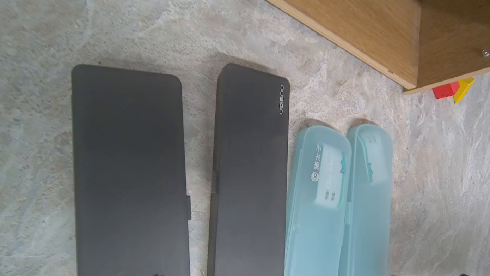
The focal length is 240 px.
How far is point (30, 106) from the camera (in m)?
0.158
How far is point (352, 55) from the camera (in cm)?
31.6
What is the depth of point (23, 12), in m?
0.159
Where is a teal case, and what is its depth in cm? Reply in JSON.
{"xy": [363, 261], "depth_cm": 28.7}
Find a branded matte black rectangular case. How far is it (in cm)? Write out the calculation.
Position in the image: (246, 244)
Edges: (211, 186), (286, 189)
Size in pixels = √((286 − 211)² + (189 − 186)²) = 75 px
Real size ≈ 7.0 cm
Distance from the camera = focal length × real size ÷ size in pixels = 240 × 7.0 ÷ 75 = 22.4 cm
